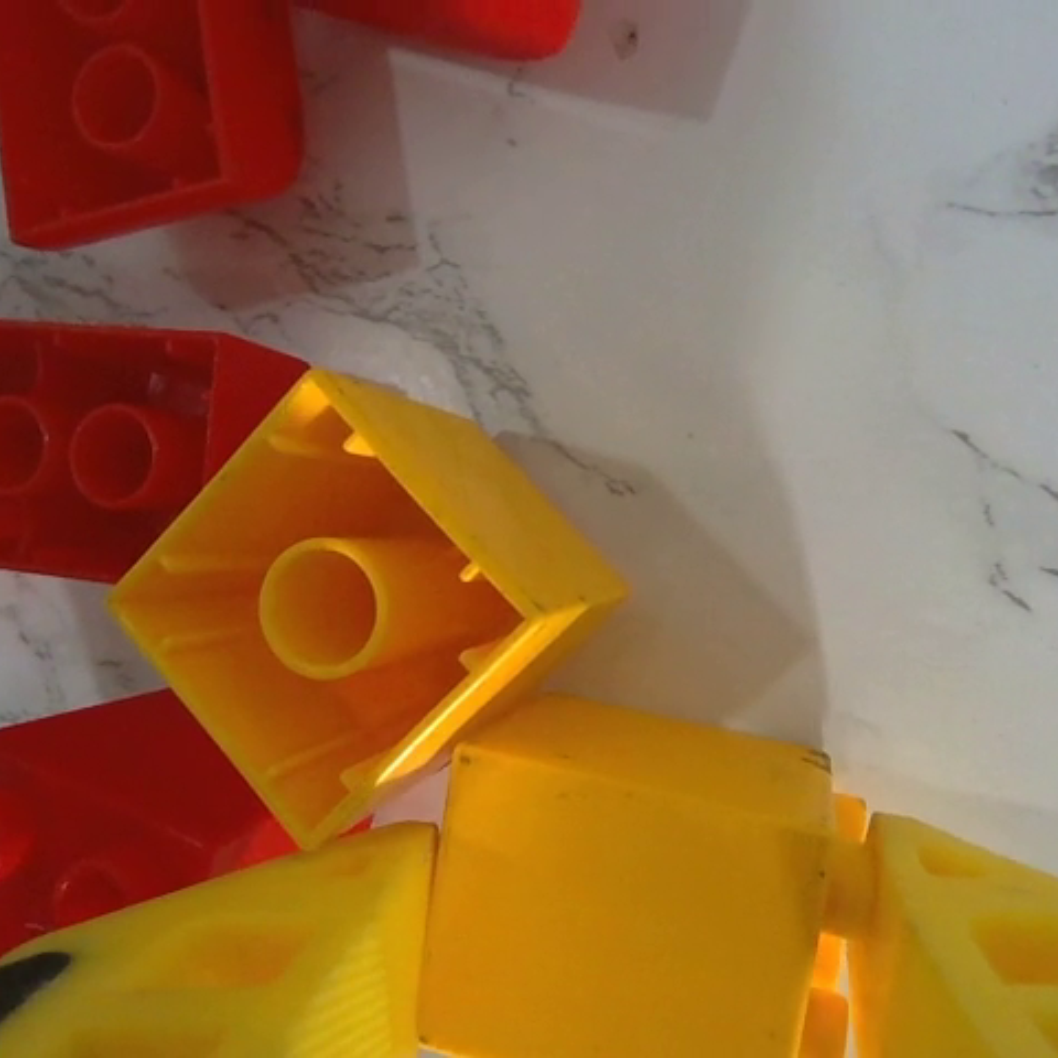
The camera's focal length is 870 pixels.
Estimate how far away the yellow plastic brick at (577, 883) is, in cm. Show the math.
Physical size ≈ 3.8 cm
Opposite edges: (435, 868), (821, 911)
Size in the image = √((821 - 435)² + (911 - 868)²) = 388 px
Depth = focal length × physical size / size in the image = 870 × 3.8 / 388 = 8.5 cm
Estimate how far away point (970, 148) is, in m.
0.107
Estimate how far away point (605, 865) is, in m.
0.084
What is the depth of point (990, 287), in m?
0.106
